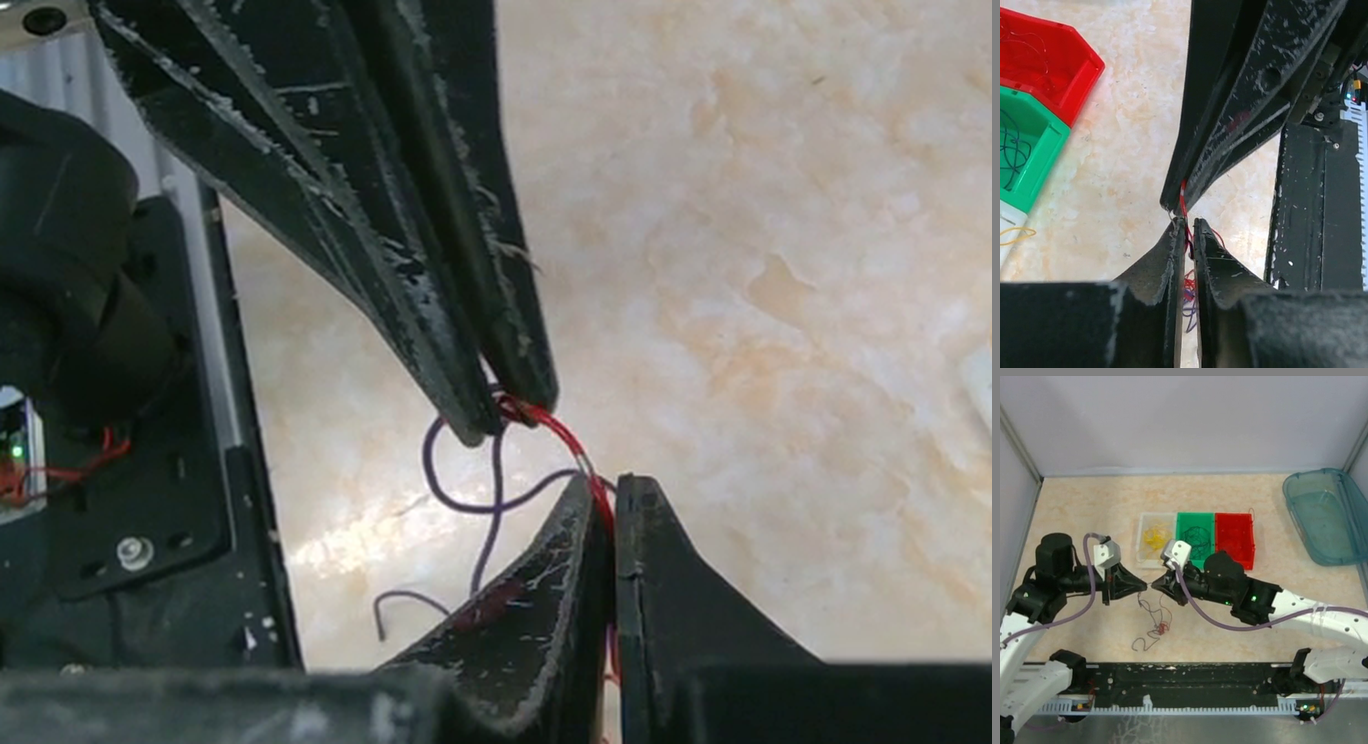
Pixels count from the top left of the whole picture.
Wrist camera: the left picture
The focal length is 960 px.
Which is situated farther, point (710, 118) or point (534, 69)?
point (534, 69)

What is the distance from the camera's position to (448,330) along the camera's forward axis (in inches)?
5.15

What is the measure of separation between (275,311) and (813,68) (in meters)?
0.30

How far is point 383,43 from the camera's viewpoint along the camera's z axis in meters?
0.12

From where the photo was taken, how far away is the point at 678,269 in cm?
44.7

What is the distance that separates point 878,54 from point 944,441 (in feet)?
0.75

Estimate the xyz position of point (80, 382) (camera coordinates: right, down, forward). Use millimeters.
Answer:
(-162, 4, 407)

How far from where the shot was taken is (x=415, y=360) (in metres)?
0.14

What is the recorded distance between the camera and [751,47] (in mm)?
505

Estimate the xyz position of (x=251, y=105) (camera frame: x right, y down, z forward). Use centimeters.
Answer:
(-3.3, -3.7, 13.8)

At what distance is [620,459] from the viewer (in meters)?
0.41

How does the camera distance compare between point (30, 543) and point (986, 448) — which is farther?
point (30, 543)

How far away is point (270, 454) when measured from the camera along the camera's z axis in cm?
44.1

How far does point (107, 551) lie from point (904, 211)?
385mm

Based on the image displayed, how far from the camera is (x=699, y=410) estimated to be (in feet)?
1.35

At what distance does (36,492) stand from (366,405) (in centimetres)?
14.2

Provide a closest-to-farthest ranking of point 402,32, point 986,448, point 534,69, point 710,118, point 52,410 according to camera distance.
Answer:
point 402,32 → point 986,448 → point 52,410 → point 710,118 → point 534,69
